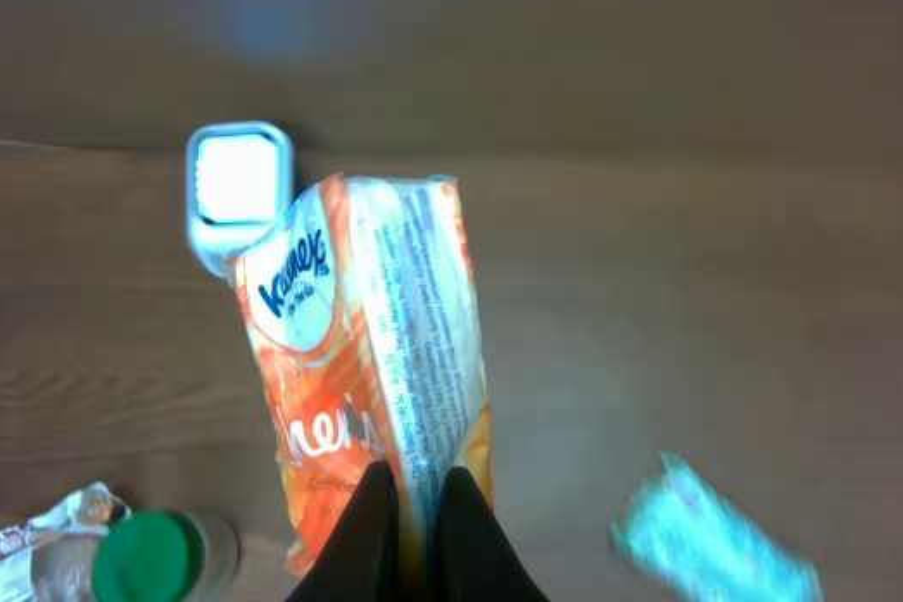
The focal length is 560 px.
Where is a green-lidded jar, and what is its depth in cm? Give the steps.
Location: (166, 559)
Opposite edges: (97, 556), (237, 556)
Size in the image = 237 - 97 = 140 px
Real size ≈ 9.6 cm
Depth = focal length · real size / size in the image = 560 · 9.6 / 140 = 38.4 cm
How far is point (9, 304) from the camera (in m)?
0.559
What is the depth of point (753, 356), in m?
0.462
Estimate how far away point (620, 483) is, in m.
0.436
